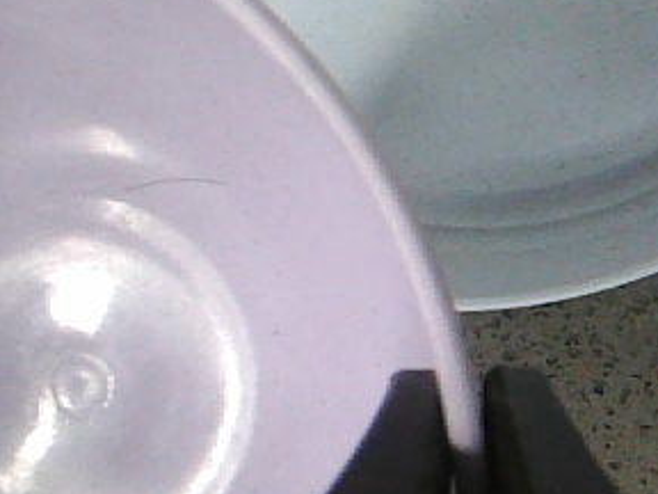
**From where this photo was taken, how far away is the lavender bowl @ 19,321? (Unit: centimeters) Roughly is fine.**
around 16 centimeters

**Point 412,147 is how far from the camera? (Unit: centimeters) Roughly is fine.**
around 25 centimeters

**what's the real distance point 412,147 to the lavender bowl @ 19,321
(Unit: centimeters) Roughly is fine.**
around 11 centimeters

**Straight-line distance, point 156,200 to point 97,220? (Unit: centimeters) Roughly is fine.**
around 1 centimeter

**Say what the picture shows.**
The picture shows a close-up of a pale purple bowl with its rim between two dark gripper fingers, next to a pale bluish plate on a speckled surface.

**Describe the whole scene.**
A shiny, pale purple bowl fills the left side of the view, with a thin dark hair-like strand on its inside. Dark gripper fingers sit on either side of its rim at the bottom. A pale bluish plate is at the upper right, and a speckled brownish surface shows below it.

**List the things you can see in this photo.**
A pale purple bowl, a pale bluish plate, dark gripper fingers and a speckled surface.

